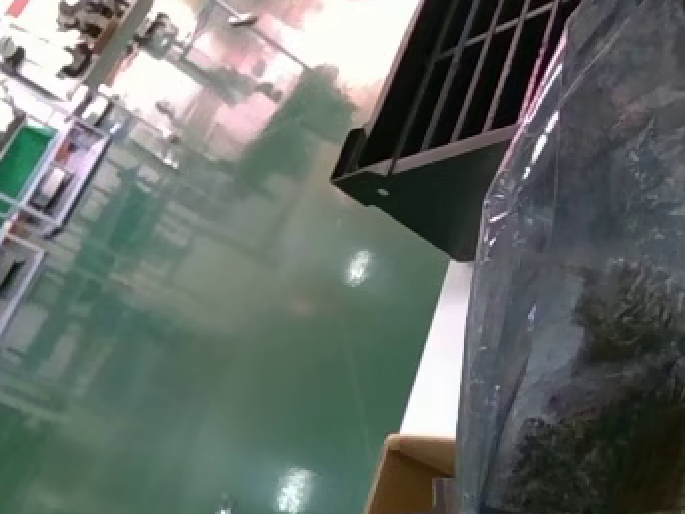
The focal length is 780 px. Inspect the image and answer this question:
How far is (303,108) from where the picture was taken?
3.895 meters

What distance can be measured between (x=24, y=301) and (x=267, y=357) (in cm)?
398.5

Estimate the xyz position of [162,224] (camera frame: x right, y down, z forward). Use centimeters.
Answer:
(-104.2, -19.8, 471.2)

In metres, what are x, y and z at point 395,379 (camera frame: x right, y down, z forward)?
(0.154, 0.346, 2.240)

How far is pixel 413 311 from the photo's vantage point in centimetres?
233.0

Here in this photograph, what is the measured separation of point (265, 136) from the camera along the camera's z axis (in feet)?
13.460

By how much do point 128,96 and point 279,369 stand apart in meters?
4.849

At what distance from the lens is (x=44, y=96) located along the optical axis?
6.345 m

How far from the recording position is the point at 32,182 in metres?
6.172

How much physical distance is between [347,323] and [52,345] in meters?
3.159

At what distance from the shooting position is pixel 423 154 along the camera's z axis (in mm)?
621

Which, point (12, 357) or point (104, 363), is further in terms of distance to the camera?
point (12, 357)

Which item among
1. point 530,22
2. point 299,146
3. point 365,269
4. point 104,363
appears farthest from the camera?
point 104,363

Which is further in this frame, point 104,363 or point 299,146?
point 104,363

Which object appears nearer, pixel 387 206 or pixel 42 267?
pixel 387 206

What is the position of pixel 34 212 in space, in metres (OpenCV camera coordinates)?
(-2.313, -0.348, 6.174)

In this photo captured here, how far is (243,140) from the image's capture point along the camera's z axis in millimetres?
4329

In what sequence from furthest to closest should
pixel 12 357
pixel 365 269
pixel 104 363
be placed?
1. pixel 12 357
2. pixel 104 363
3. pixel 365 269

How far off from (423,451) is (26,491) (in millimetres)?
4207

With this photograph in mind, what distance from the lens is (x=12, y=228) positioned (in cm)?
631.3

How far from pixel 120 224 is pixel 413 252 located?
131.62 inches

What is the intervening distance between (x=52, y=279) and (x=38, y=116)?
131.9cm

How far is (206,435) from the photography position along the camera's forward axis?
2990mm
